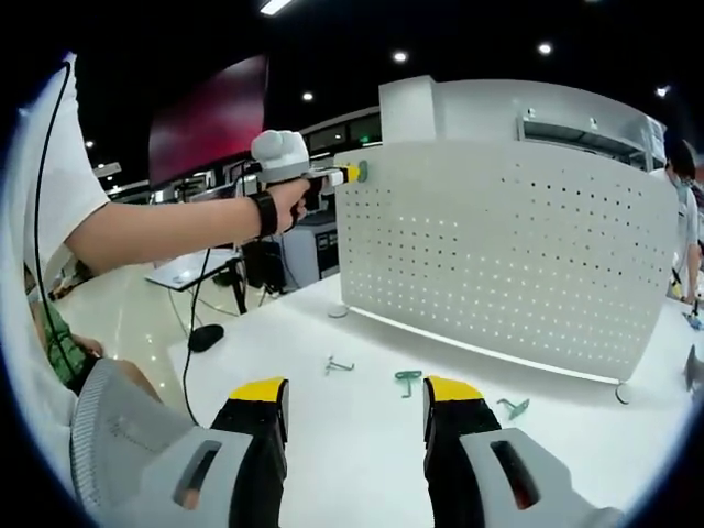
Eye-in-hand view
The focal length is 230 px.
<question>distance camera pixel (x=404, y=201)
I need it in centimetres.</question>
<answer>40.4 cm</answer>
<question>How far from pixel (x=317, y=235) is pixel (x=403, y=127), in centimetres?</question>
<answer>167.3 cm</answer>
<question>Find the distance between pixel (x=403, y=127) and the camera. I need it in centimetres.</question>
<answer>235.7 cm</answer>
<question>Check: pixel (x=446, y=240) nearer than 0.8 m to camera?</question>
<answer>yes</answer>
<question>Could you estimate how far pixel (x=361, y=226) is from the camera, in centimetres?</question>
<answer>48.4 cm</answer>
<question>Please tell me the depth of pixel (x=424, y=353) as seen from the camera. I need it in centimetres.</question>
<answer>40.2 cm</answer>
